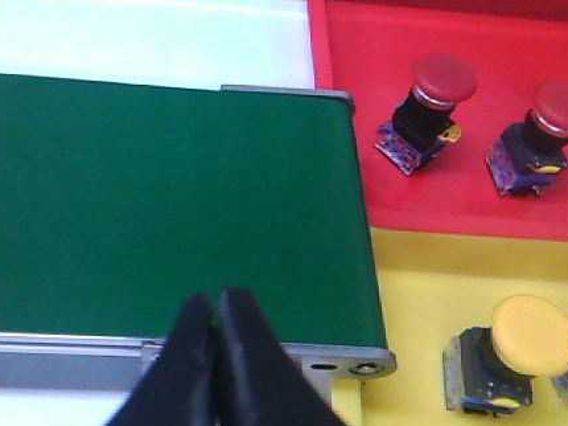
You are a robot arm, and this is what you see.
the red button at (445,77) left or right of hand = right
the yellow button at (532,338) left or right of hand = right
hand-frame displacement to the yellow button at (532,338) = 136 mm to the right, 102 mm down, 147 mm forward
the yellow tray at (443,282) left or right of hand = right
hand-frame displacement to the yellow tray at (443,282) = 130 mm to the right, 130 mm down, 240 mm forward
